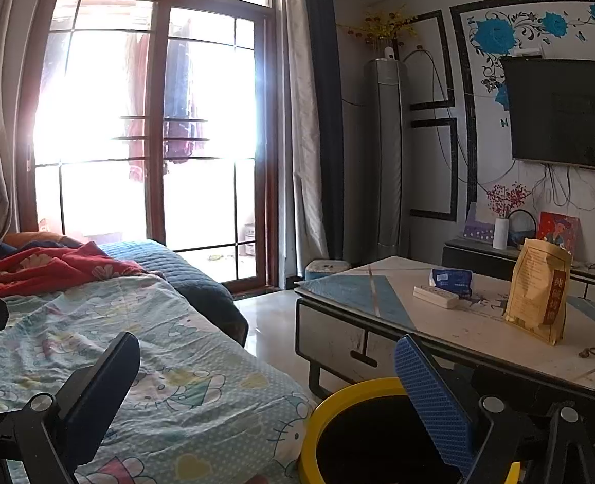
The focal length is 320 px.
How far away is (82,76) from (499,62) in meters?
2.820

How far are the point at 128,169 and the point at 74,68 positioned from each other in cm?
75.6

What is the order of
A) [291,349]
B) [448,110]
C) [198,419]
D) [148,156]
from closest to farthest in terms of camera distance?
[198,419] < [291,349] < [148,156] < [448,110]

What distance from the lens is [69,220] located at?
1.472 meters

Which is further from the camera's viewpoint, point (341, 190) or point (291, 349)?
point (341, 190)

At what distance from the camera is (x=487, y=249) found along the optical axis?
5.669 feet

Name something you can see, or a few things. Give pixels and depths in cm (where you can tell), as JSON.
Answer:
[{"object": "tan paper bag", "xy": [537, 292], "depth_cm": 63.9}, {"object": "white power strip", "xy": [434, 297], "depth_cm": 92.8}, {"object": "yellow-rimmed trash bin", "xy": [324, 431], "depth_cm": 33.4}, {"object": "blue packet", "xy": [452, 279], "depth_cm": 99.8}, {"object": "coffee table", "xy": [373, 292], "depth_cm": 104.9}, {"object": "cartoon-print sheet", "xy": [146, 364]}]

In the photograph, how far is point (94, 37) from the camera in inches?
52.47

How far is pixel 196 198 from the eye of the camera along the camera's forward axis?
2.002m

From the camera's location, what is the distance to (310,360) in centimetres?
109.3

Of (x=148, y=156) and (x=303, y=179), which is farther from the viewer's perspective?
(x=303, y=179)

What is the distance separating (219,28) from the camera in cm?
185.1

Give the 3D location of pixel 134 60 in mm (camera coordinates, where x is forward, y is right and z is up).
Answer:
(1547, -990, 1154)

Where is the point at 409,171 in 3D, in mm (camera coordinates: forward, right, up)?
(2371, 896, 562)

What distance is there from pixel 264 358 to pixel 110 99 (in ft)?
5.613

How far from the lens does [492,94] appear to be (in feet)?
5.996

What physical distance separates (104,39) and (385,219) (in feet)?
7.723

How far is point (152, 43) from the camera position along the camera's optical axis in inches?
61.47
